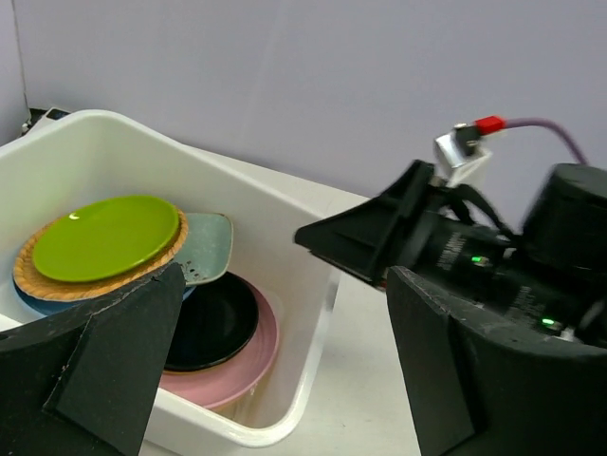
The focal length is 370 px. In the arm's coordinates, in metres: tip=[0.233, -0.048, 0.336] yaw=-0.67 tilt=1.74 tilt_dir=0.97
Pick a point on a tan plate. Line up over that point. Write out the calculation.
Tan plate: at (41, 287)
Going straight down, the gripper lands at: (197, 427)
Gap right in the picture: about -0.162 m
Gap up in the picture: about 0.127 m
Picture right, in the arm's axes = (cos(yaw), sin(yaw)) = (cos(-0.67), sin(-0.67)) = (0.784, -0.621)
Picture up, in the arm's axes = (-sin(yaw), cos(yaw)) = (0.621, 0.784)
Move = gap right * picture right + gap up * picture up = -0.162 * (0.784, -0.621) + 0.127 * (0.621, 0.784) = (-0.048, 0.200) m
Goal = tip + move = (0.233, -0.048) + (-0.048, 0.200) = (0.185, 0.152) m
Distance to move = sqrt((-0.048)^2 + 0.200^2) = 0.206 m
Lined up to begin with (within 0.02 m)? 0.206 >= 0.02, so no
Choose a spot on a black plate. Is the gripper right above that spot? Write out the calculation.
Black plate: at (220, 313)
Going straight down, the gripper lands at: (197, 427)
Gap right in the picture: about 0.012 m
Gap up in the picture: about 0.156 m
Picture right, in the arm's axes = (cos(yaw), sin(yaw)) = (cos(-0.67), sin(-0.67)) = (0.784, -0.621)
Picture up, in the arm's axes = (-sin(yaw), cos(yaw)) = (0.621, 0.784)
Move = gap right * picture right + gap up * picture up = 0.012 * (0.784, -0.621) + 0.156 * (0.621, 0.784) = (0.106, 0.115) m
Goal = tip + move = (0.233, -0.048) + (0.106, 0.115) = (0.339, 0.067) m
Distance to move = sqrt(0.106^2 + 0.115^2) = 0.156 m
Lined up (within 0.02 m)? 0.156 >= 0.02, so no
